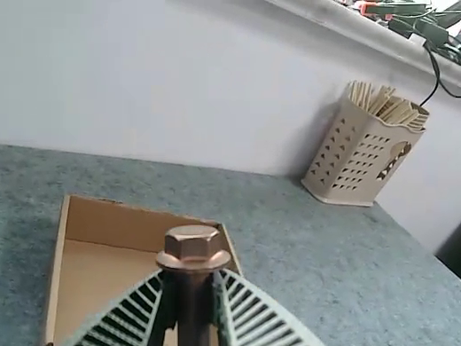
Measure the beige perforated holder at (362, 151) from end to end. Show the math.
Actual size ≈ 15.5 cm
Edge pixels: (339, 203), (380, 120)
Size in pixels = √((380 − 339)² + (203 − 120)²) = 93 px
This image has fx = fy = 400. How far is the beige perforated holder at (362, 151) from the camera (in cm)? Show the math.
Depth = focal length × actual size ÷ size in pixels = 400 × 15.5 ÷ 93 = 66.7 cm
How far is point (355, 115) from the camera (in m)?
0.64
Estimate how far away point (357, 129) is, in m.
0.64
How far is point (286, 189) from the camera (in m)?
0.67
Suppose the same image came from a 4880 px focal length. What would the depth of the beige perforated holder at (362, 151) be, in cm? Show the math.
Depth = focal length × actual size ÷ size in pixels = 4880 × 15.5 ÷ 93 = 813.3 cm
